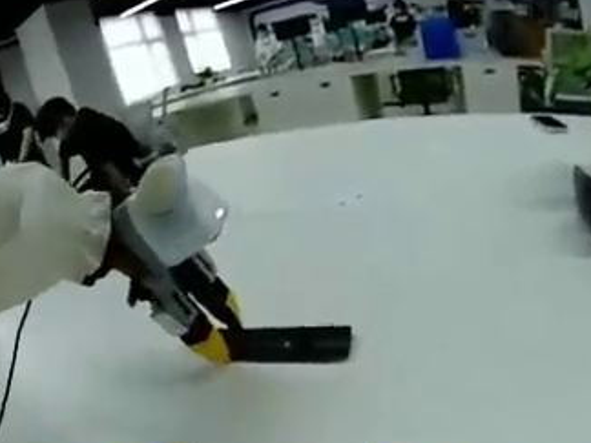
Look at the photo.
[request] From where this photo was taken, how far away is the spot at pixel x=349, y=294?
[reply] 425 mm or so.
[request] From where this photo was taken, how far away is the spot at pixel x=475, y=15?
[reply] 3877 mm or so.
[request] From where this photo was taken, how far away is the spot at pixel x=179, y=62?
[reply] 4733 mm or so.
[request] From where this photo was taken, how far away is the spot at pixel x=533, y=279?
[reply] 368 mm or so.
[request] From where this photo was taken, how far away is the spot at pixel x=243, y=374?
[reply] 348 mm or so.
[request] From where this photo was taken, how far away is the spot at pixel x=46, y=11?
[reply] 2756 mm or so.
